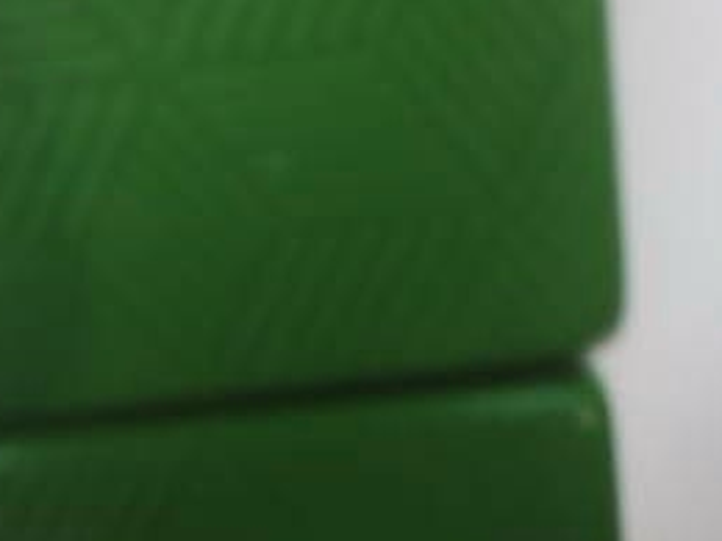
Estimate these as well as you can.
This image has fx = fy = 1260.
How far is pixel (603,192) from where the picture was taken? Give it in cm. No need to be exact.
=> 6 cm.
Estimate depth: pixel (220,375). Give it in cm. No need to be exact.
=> 7 cm.
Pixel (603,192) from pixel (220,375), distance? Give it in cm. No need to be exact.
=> 2 cm.
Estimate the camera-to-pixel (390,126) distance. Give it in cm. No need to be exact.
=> 6 cm.
